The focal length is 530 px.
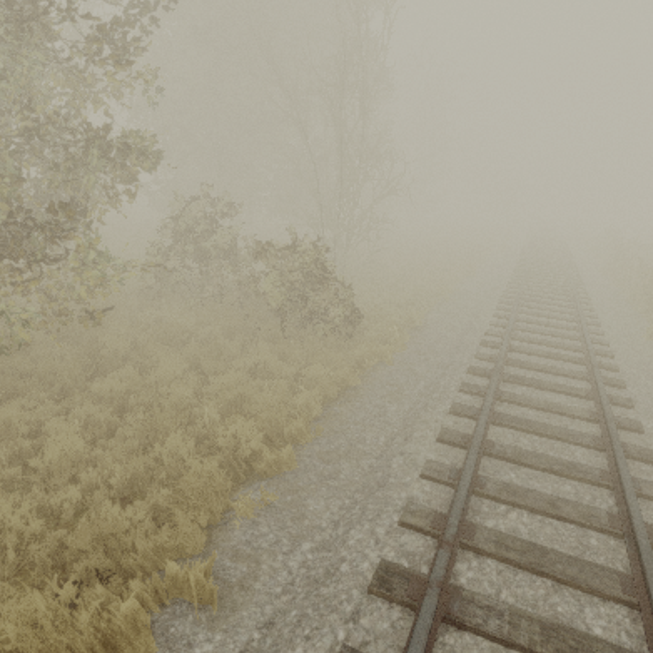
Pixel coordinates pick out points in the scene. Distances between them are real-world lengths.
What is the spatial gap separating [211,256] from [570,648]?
11.9 m

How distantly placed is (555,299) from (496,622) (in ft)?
48.3

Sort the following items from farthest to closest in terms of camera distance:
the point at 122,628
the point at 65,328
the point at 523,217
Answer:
the point at 523,217 > the point at 65,328 > the point at 122,628

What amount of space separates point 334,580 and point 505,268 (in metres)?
21.4

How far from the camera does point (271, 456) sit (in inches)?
249

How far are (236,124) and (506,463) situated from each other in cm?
2217

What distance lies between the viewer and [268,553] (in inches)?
190

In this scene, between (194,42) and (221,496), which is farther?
(194,42)

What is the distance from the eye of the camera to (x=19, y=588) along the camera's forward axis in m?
4.69

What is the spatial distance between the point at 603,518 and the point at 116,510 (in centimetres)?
488

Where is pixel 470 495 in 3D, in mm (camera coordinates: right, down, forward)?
(1456, 1747, 5807)

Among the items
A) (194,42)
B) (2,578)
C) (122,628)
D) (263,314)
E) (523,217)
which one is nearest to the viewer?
(122,628)

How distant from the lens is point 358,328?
13140 millimetres

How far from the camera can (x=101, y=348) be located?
31.5 ft

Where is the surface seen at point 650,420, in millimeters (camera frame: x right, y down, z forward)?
(4801, 1392, 8680)

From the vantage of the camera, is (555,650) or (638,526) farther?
(638,526)

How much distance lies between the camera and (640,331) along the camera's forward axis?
1510cm

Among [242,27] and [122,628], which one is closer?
[122,628]

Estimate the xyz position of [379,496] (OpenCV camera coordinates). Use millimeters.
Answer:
(527, 1776, 5731)

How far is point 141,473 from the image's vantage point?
6.22 metres

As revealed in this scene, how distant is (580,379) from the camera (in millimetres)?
10099

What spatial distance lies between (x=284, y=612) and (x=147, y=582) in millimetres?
1111

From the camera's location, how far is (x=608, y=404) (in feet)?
27.5
